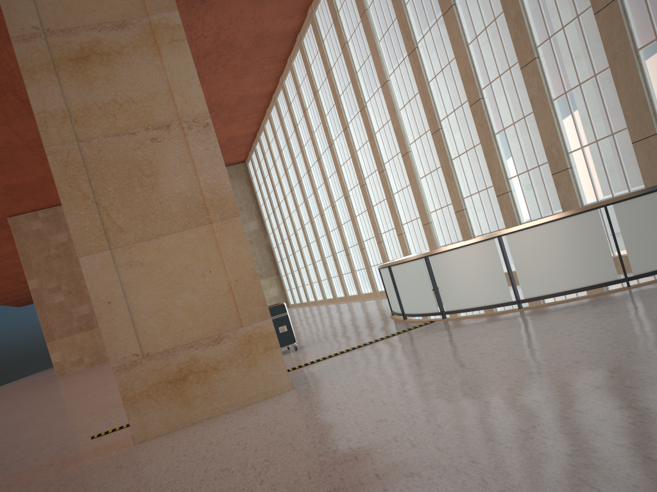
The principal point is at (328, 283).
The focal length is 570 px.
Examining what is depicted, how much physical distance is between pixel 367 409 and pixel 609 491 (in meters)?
4.28

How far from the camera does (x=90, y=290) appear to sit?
1021 cm

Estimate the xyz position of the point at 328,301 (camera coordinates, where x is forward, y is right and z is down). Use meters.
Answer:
(48.79, -0.03, 1.57)

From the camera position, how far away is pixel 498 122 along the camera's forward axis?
65.8 feet

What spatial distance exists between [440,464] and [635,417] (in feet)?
5.58

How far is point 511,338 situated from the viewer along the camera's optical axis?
961 centimetres

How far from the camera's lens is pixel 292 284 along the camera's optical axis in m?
61.1

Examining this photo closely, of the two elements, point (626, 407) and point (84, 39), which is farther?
point (84, 39)

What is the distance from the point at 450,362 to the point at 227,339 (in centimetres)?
422

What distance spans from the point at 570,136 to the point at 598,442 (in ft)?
48.0

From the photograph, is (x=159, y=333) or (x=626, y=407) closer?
(x=626, y=407)

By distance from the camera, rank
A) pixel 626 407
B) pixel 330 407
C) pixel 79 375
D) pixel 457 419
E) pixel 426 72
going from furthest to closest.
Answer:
1. pixel 79 375
2. pixel 426 72
3. pixel 330 407
4. pixel 457 419
5. pixel 626 407

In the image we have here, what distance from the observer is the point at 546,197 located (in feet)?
61.7

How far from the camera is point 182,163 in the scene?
10794 mm

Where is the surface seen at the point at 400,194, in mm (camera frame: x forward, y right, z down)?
(29366, 3700, -4597)

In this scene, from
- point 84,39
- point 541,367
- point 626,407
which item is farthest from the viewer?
point 84,39

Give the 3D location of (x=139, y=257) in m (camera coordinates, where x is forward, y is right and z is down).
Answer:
(10.49, -3.49, -0.47)

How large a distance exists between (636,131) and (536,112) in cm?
385

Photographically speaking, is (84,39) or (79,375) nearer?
(84,39)

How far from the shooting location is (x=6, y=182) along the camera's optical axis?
48.0 metres

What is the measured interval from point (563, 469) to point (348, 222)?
34.5 metres

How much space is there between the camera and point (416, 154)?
2642cm

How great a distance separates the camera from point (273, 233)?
205 feet
